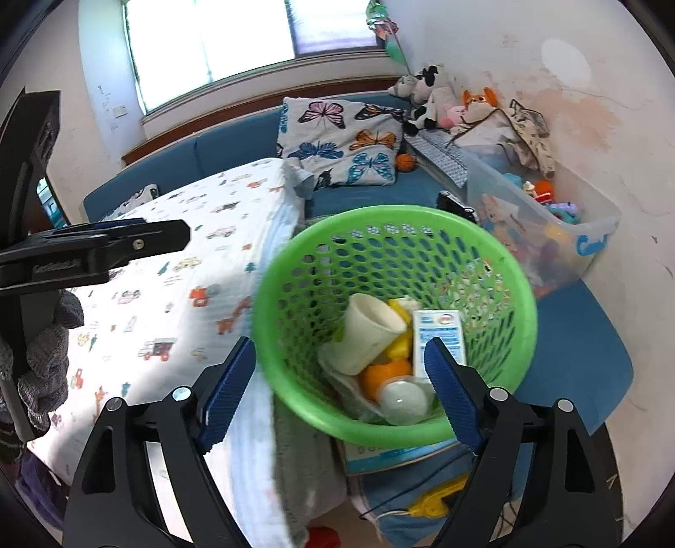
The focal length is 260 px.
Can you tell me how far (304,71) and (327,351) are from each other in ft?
6.430

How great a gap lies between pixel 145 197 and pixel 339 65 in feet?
5.229

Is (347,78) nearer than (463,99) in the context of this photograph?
No

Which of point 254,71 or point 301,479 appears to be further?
point 254,71

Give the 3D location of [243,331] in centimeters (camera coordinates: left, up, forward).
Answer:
(8.9, -5.5, 22.3)

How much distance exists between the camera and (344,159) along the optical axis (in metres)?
1.053

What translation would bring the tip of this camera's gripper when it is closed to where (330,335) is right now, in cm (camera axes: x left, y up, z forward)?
(1.5, -6.0, 25.9)

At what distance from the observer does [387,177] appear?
1.023 m

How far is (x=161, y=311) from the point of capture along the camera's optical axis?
0.846 feet

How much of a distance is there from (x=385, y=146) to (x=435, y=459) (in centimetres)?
116.1

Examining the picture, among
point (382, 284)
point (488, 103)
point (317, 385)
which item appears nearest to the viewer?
point (317, 385)

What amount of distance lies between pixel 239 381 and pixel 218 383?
0.61 inches

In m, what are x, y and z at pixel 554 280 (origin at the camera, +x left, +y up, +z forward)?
(-0.525, -0.020, 0.475)

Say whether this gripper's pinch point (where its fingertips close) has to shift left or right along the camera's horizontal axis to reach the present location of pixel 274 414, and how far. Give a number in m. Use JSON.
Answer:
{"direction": "left", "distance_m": 0.050}

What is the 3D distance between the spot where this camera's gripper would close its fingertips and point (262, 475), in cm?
11.5

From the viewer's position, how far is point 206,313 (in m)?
0.247

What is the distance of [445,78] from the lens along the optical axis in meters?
0.855

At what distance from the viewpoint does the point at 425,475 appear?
1.027 ft

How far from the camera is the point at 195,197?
19.63 inches

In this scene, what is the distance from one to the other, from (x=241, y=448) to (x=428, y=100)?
129.3 cm

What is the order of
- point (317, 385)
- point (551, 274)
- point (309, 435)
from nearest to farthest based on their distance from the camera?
point (309, 435) < point (317, 385) < point (551, 274)

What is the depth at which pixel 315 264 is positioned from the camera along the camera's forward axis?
31.6 centimetres

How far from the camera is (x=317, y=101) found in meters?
1.021

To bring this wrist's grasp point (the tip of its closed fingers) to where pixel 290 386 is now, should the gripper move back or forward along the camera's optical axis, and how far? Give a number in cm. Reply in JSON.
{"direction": "forward", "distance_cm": 5.0}

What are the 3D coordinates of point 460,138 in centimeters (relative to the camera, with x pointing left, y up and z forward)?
(-44.0, 48.6, 78.2)

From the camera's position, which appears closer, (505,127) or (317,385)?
(317,385)

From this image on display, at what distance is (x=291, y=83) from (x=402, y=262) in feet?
6.072
